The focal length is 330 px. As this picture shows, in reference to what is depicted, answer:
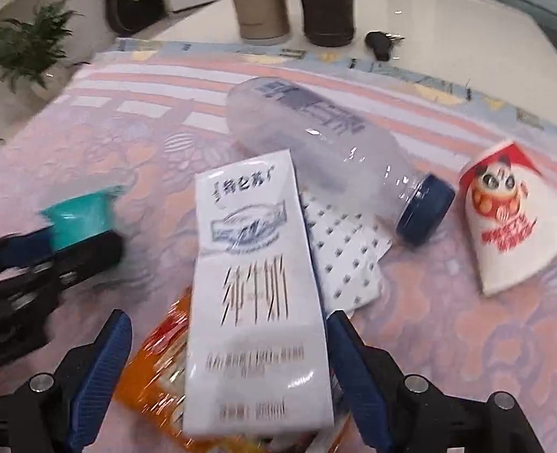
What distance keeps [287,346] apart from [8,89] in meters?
1.83

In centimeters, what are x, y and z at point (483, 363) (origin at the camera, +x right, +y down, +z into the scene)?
(11.0, 6.9, 13.8)

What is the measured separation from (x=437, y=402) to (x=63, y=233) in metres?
0.18

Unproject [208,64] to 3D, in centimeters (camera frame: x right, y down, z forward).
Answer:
(-7.6, -18.9, 34.7)

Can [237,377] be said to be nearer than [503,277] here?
Yes

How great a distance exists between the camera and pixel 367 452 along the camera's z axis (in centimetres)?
12.1

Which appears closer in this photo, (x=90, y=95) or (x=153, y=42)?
(x=90, y=95)

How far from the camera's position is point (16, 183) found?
25.9 cm

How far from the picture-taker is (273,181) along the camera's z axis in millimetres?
159

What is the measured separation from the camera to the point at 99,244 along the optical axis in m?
0.14

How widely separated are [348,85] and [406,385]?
10.92 inches

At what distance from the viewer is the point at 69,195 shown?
0.24m

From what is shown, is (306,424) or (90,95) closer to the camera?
(306,424)

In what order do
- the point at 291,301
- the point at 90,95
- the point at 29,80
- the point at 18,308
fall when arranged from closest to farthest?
the point at 18,308
the point at 291,301
the point at 90,95
the point at 29,80

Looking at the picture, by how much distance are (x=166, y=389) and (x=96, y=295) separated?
3.09 inches

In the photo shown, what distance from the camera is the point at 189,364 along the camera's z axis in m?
0.12

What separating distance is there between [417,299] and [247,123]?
15.0cm

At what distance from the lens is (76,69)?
1.35 meters

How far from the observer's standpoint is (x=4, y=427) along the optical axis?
0.158ft

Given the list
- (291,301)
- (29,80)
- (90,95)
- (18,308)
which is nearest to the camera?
(18,308)

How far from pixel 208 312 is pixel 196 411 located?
4.0cm

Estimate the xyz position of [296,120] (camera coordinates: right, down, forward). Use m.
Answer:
(0.011, -0.062, 0.189)

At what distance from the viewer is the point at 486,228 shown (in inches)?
6.25
